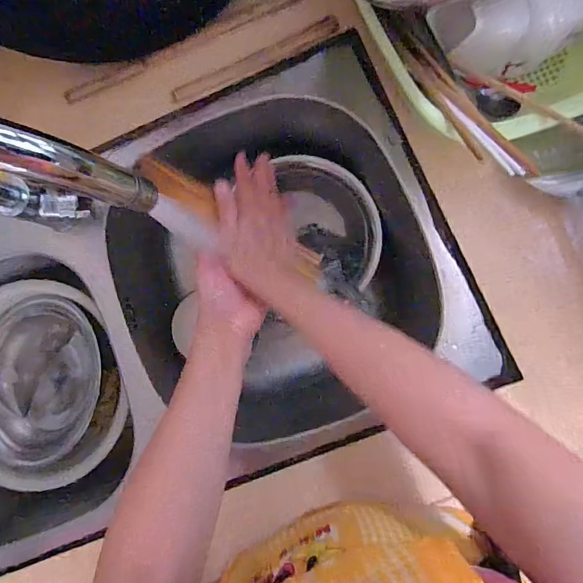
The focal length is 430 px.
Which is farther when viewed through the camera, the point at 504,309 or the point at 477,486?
the point at 504,309

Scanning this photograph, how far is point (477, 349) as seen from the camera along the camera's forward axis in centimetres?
49.2

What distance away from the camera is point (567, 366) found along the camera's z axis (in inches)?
19.39

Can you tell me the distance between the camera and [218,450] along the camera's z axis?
14.58 inches

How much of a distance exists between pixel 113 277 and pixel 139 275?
3.5 cm

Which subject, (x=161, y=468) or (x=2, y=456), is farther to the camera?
(x=2, y=456)

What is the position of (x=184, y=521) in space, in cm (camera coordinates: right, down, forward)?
(-8.3, 16.8, 32.6)

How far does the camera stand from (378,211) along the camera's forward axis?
60.3 centimetres

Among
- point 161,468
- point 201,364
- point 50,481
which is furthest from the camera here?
point 50,481

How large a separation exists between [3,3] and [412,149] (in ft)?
1.496

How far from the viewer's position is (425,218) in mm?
494

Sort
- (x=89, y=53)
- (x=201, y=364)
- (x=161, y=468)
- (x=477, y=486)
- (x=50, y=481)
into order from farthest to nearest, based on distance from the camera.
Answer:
(x=50, y=481)
(x=89, y=53)
(x=201, y=364)
(x=161, y=468)
(x=477, y=486)

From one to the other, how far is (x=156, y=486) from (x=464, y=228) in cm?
40.6

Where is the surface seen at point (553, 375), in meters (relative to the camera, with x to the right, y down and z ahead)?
(0.266, 0.083, 0.492)

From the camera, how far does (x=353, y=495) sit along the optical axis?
490 millimetres

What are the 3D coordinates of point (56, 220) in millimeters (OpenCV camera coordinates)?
(-261, -79, 434)

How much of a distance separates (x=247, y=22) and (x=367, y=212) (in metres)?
0.294

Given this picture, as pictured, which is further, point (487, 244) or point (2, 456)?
point (2, 456)

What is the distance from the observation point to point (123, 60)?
0.473 metres

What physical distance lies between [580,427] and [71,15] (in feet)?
2.250

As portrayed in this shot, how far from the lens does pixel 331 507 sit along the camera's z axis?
0.444 metres

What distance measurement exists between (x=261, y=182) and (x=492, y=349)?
1.006ft

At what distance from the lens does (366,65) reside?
489 millimetres
